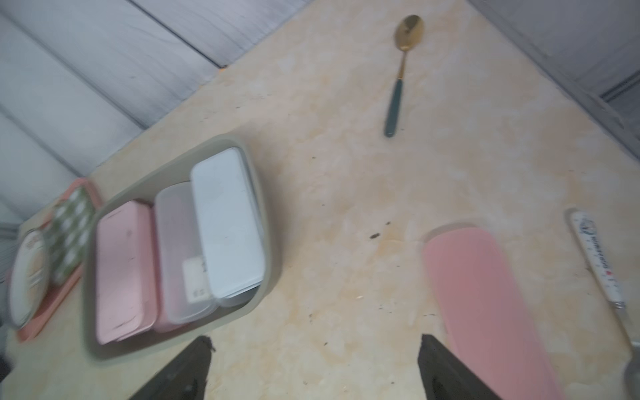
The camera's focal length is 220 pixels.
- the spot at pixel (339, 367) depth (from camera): 27.6 centimetres
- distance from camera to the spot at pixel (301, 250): 32.5 centimetres
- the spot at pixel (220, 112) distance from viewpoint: 45.3 centimetres
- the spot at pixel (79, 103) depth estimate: 45.5 centimetres
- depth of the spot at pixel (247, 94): 43.8 centimetres
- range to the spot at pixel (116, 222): 38.9 centimetres
